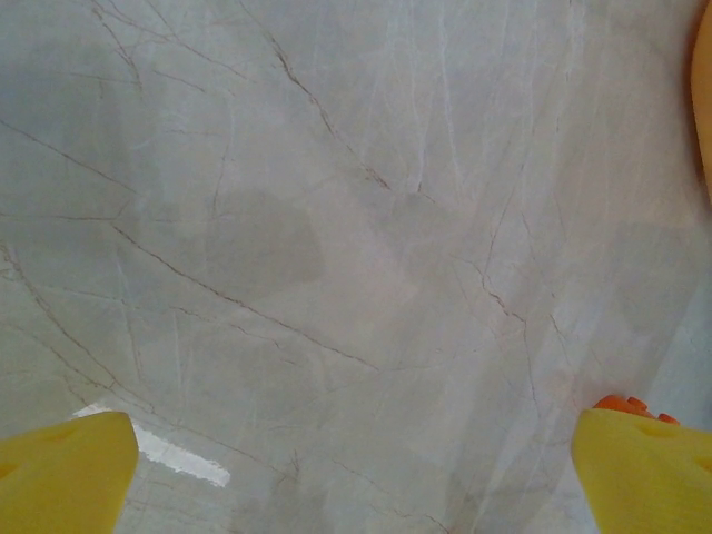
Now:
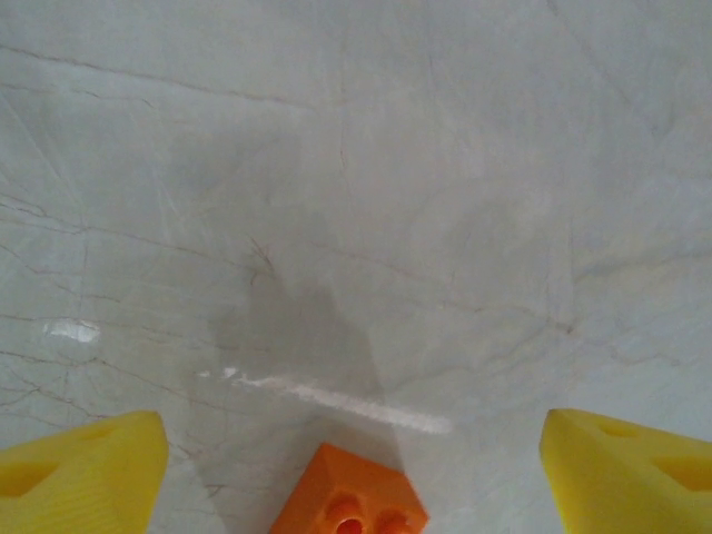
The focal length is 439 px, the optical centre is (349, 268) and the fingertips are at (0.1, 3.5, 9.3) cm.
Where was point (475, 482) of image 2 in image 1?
out of view
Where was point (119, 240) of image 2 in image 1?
[201, 441]
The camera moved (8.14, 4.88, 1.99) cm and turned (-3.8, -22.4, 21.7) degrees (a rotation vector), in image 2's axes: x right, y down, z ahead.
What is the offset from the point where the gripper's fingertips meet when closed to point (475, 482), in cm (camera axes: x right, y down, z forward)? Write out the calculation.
In image 1: out of view, so can't triangulate
Estimated depth ≈ 14.6 cm
Right of the camera = (x - centre x) * depth / focal length = (475 - 349) * 14.6 / 439 = 4.2 cm
Down from the camera = (y - centre y) * depth / focal length = (482 - 268) * 14.6 / 439 = 7.1 cm
From the fingertips = (right, down, depth) - fingertips = (4.2, 7.1, 14.6) - (0.1, 3.5, 9.3) = (4.1, 3.6, 5.3) cm
Between the fingers? no
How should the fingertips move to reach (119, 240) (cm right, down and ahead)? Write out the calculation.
In image 1: (201, 441)
Lens distortion: small
Corrected for the turn = (201, 441) rotated by (3.8, 22.4, -21.7) degrees = (440, 413)
Shift in x = 440 - 119 = 321 px
Pixels from centre = 440 - 349 = 91 px
Depth = (focal length * move right - pixels from centre * move ahead) / shift = (439 * 8.14 - 91 * 1.99) / 321 = (3573.46 - 181.09) / 321 = 3392.37 / 321 = 10.6 cm
Right of the camera = (x - centre x) * depth / focal length = (119 - 349) * 10.6 / 439 = -5.6 cm
Down from the camera = (y - centre y) * depth / focal length = (240 - 268) * 10.6 / 439 = -0.7 cm
From the fingertips = (right, down, depth) - fingertips = (-5.6, -0.7, 10.6) - (0.1, 3.5, 9.3) = (-5.7, -4.2, 1.3) cm
Between the fingers? no
